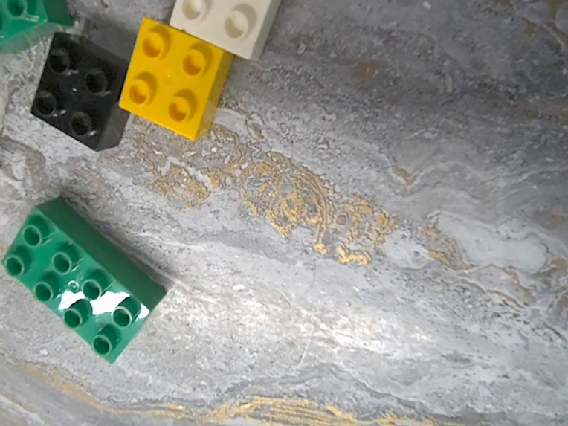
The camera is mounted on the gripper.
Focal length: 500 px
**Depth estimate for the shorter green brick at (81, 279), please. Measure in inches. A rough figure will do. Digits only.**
8

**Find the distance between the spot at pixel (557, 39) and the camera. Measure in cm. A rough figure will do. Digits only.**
18

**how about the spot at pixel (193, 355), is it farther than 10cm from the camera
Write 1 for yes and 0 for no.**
1

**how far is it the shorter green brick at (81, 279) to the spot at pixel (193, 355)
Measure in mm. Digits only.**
59

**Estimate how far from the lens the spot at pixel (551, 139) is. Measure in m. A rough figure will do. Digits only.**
0.19

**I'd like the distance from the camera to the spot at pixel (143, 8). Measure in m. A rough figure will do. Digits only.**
0.19

